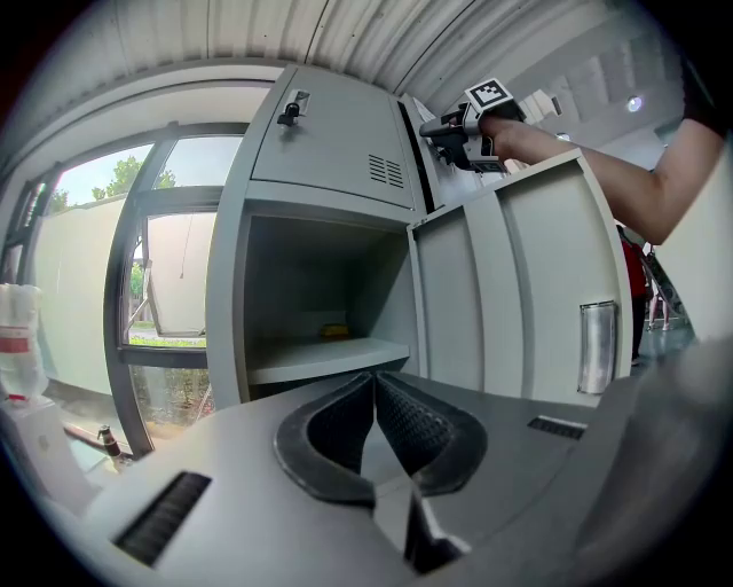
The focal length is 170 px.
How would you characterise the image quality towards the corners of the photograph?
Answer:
The corners are darkened to black by the circular edge of a wide-angle lens view.
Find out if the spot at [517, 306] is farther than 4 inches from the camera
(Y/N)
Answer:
Y
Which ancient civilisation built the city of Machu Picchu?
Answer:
The Inca civilisation
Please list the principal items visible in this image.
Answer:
Metal locker, gripper, windows, a person's arm, plastic bottle, small yellow object
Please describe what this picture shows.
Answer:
A gripper with black fingers faces a grey metal locker with an open compartment holding a small yellow object, while a person's arm reaches in from the right beside another device bearing a square black-and-white marker.
